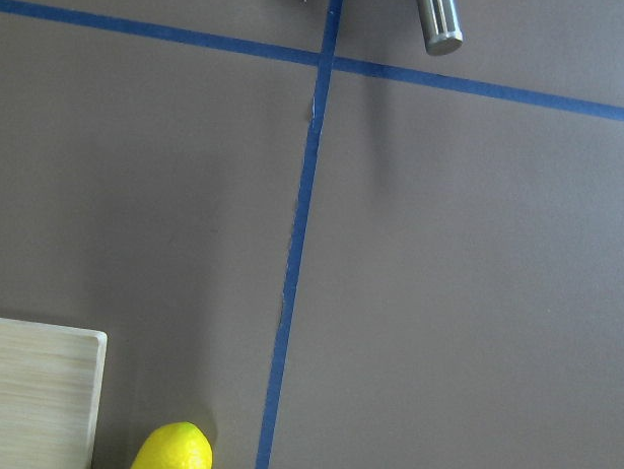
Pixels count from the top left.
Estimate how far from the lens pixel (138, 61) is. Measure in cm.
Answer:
34.7 centimetres
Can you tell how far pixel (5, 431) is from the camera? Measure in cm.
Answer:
33.8 centimetres
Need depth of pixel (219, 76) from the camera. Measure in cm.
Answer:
35.1 centimetres
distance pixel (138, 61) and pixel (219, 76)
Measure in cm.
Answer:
6.1 centimetres
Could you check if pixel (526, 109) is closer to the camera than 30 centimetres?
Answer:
no
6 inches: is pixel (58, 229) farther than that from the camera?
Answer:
yes
